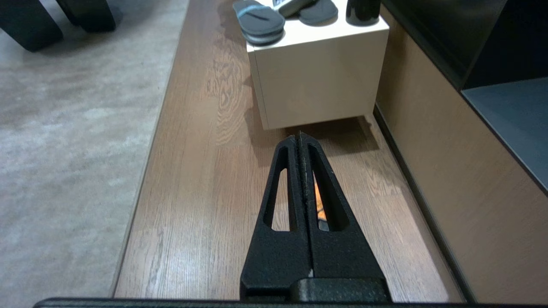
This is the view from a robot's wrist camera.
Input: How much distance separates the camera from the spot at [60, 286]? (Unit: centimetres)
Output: 77.5cm.
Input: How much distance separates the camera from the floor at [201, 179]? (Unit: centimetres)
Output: 96.9cm.
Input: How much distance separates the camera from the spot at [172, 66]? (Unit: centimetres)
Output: 148.4cm.
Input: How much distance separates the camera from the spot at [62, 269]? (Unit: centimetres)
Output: 80.6cm.
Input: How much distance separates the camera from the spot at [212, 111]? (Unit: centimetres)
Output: 120.8cm.
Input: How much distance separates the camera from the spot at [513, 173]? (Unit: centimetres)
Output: 45.5cm.
